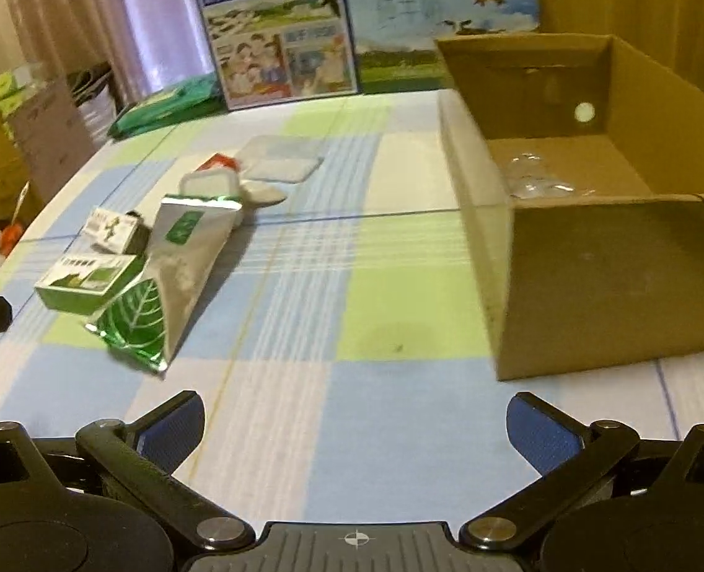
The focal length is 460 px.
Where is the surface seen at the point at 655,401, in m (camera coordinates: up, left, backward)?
(-0.073, -0.192, -0.242)

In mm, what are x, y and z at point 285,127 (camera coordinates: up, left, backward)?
(221, 93, -621)

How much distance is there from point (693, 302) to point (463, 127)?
0.189 metres

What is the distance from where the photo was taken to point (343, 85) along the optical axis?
664mm

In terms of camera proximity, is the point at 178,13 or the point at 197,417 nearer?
the point at 197,417

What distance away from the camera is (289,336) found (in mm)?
339

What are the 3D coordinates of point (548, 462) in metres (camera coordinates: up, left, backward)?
(-0.044, -0.049, -0.102)

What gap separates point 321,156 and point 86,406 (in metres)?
0.378

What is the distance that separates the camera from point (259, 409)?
293 mm

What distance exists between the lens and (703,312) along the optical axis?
23.1 cm

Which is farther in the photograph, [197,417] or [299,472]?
[299,472]

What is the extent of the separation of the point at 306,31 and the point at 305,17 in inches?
0.86

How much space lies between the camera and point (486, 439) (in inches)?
9.96

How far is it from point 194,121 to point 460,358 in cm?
61.5

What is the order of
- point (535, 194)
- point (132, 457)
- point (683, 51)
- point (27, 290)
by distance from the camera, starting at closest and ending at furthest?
point (132, 457), point (535, 194), point (27, 290), point (683, 51)

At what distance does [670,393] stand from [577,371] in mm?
68

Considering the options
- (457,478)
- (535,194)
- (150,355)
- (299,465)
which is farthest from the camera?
(535,194)

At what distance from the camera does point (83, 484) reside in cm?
7.7

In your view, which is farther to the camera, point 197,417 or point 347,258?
point 347,258

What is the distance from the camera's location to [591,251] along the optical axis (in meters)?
0.206

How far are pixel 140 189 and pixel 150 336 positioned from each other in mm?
311

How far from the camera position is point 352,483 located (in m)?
0.246

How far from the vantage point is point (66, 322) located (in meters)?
0.390
